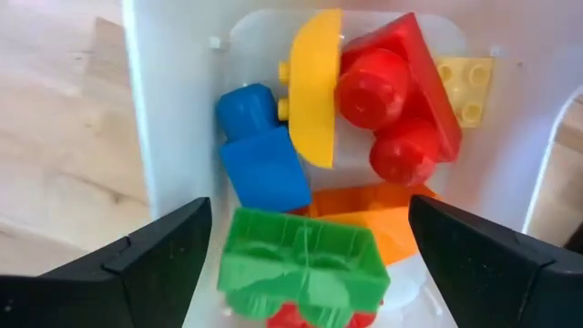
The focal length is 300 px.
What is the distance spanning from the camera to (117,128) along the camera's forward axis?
16.0cm

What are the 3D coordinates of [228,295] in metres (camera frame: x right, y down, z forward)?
(-0.024, 0.050, 0.111)

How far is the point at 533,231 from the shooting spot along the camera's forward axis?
18.3 centimetres

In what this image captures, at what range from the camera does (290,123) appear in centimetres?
12.4

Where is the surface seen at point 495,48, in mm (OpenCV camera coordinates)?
(104, -58, 150)

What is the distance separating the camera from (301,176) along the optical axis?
0.428 feet

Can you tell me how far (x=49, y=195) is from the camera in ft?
0.559

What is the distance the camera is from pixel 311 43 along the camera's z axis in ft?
0.381

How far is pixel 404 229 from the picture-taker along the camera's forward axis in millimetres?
139

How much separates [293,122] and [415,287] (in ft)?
0.467

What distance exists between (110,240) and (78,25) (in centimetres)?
12.1

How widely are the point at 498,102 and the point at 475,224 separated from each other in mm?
110

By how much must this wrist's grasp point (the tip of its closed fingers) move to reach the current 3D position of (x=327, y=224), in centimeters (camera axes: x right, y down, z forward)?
(0.5, 0.8, 1.7)

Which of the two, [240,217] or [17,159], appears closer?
[240,217]

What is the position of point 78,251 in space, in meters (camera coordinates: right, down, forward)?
(-0.132, 0.055, 0.182)

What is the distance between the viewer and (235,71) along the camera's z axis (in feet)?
0.498

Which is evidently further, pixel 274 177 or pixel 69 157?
pixel 69 157

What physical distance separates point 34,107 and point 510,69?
0.824 ft

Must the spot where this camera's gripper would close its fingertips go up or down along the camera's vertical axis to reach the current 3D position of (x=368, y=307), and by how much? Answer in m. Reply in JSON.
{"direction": "down", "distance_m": 0.037}

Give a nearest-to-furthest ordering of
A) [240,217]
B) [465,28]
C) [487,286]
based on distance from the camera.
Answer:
[487,286] < [240,217] < [465,28]

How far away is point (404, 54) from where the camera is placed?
112 mm

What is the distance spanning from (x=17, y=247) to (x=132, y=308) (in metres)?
0.181

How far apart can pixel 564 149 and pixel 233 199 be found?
191 millimetres

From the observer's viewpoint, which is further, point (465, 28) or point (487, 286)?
point (465, 28)

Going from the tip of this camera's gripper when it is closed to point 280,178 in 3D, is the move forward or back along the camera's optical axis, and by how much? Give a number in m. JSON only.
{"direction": "forward", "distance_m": 0.022}

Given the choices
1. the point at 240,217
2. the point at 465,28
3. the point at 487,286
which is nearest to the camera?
the point at 487,286

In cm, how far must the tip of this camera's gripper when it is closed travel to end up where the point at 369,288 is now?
3.5
